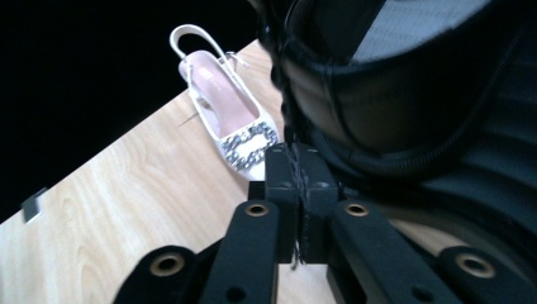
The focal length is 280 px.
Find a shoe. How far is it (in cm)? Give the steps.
Location: (228, 110)
Endpoints: (200, 114), (246, 88)
Apparent size = sqrt((246 - 200)**2 + (114 - 88)**2) = 53 px
Real size ~ 6.7 cm
Distance from the camera = focal length * real size / apparent size = 280 * 6.7 / 53 = 35.4 cm
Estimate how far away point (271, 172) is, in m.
0.089
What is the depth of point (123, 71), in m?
0.725
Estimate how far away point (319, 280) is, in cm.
23.0
